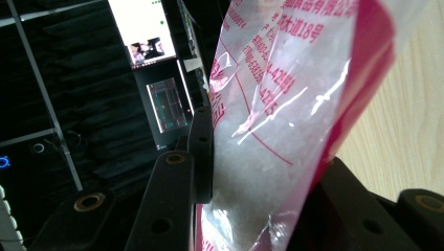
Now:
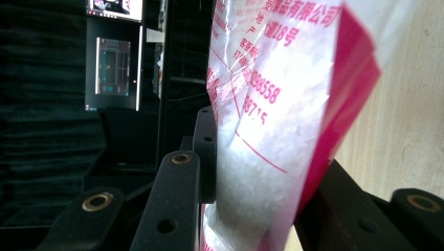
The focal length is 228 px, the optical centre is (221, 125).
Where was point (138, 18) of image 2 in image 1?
[173, 54]
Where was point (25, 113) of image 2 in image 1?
[115, 168]
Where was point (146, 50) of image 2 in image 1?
[188, 79]
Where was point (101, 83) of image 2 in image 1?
[162, 122]
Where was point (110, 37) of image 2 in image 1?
[156, 80]
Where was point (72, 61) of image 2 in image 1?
[134, 112]
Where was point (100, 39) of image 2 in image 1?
[148, 85]
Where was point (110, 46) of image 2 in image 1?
[159, 88]
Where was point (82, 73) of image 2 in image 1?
[144, 119]
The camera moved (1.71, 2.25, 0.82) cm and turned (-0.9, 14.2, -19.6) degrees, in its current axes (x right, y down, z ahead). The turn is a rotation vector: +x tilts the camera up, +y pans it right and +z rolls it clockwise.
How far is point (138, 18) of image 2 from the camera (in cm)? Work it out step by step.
Match in image 1: (173, 54)
Lens distortion: small
Without the rotation = (173, 54) rotated by (0.9, -14.2, 19.6) degrees = (141, 22)
Shift in y = 22 − 18 = 4 px, too small to triangulate
Depth ≈ 153.8 cm
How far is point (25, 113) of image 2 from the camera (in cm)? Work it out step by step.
Match in image 1: (115, 168)
Lens distortion: small
Without the rotation = (115, 168) rotated by (0.9, -14.2, 19.6) degrees = (27, 116)
Shift in y = 116 − 113 = 3 px, too small to triangulate
Depth ≈ 191.7 cm
